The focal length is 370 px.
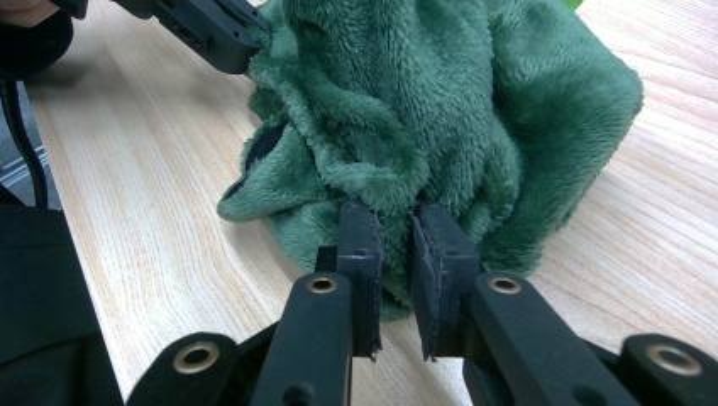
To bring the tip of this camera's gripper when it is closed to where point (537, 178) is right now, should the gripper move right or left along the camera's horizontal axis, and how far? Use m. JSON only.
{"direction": "right", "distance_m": 0.039}

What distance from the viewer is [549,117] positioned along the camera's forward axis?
94 millimetres

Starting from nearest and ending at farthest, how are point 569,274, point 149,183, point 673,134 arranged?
point 569,274
point 673,134
point 149,183

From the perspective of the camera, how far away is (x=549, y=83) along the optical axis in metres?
0.09

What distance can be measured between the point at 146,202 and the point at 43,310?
0.06m

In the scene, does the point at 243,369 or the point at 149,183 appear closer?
the point at 243,369

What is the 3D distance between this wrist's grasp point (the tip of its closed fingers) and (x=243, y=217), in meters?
0.05

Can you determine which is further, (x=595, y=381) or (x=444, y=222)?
(x=444, y=222)

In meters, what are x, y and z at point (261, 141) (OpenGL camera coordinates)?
(-0.034, 0.021, -0.129)

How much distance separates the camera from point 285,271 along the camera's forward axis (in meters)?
0.14

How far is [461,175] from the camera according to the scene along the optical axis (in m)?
0.10

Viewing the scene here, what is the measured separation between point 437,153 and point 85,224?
16.6 cm

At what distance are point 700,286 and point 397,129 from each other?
0.369 feet

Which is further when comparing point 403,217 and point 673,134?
point 673,134

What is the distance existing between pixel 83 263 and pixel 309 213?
12.0 cm

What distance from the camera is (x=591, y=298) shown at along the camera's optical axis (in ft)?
0.40

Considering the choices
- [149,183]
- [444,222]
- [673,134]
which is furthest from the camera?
[149,183]

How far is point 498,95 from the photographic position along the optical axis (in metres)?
0.10

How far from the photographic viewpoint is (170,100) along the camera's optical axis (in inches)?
8.11

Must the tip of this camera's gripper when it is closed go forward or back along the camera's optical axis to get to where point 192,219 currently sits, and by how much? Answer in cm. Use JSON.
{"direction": "forward", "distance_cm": 4.9}

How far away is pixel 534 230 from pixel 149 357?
0.14 meters

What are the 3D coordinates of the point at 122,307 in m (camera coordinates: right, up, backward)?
(-0.093, -0.041, -0.145)

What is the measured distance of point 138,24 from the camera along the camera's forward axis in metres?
0.26

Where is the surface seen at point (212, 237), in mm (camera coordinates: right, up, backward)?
(-61, -15, -155)

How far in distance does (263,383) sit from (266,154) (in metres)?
0.08

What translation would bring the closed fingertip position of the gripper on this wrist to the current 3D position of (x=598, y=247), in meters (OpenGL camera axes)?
(0.076, -0.009, -0.016)

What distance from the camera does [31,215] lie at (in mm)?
194
